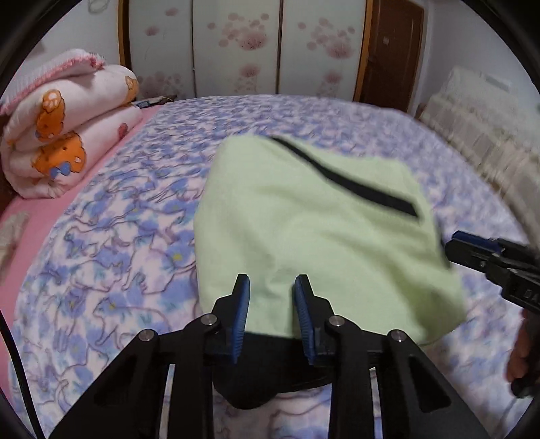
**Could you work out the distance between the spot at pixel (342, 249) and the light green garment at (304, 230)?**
Somewhere around 1.4 inches.

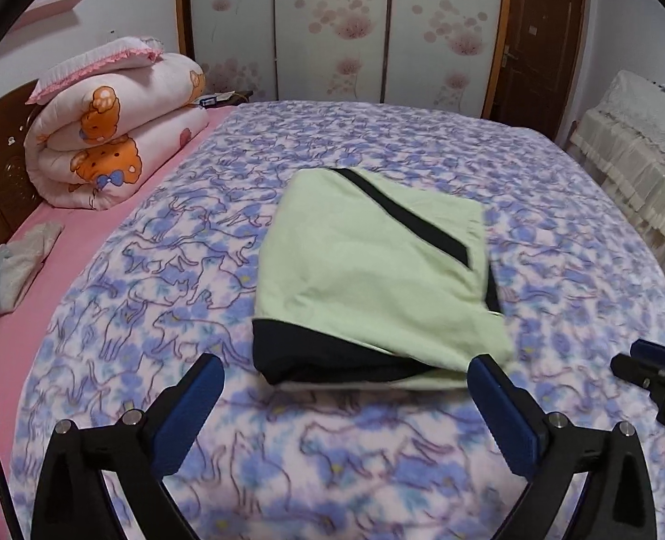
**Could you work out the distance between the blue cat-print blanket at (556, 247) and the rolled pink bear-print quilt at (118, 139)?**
Somewhere around 43.4 inches.

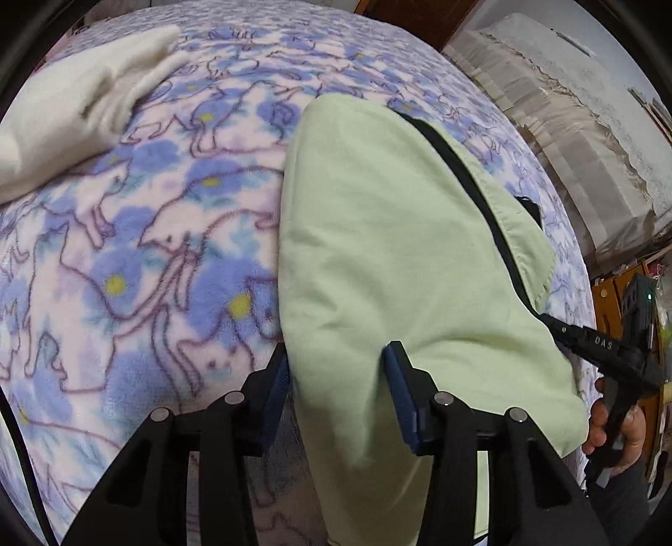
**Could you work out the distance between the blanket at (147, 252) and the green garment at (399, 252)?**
Somewhere around 5.5 inches.

